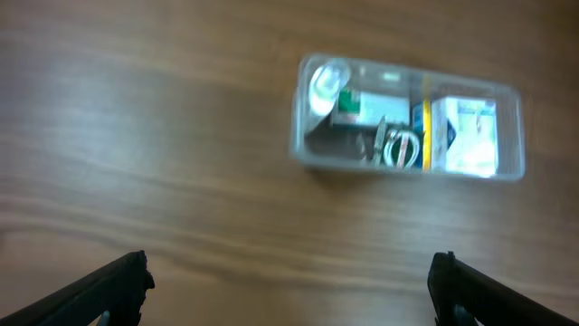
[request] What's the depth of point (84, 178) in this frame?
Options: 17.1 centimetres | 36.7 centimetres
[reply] 36.7 centimetres
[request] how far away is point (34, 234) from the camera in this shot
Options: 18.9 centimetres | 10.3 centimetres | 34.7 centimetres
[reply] 34.7 centimetres
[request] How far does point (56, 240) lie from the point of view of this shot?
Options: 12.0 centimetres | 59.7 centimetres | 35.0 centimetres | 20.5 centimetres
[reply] 35.0 centimetres
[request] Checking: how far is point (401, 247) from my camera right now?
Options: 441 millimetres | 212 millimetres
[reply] 441 millimetres
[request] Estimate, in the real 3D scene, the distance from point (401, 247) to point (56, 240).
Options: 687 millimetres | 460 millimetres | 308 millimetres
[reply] 460 millimetres
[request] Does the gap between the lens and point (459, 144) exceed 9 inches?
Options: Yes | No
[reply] Yes
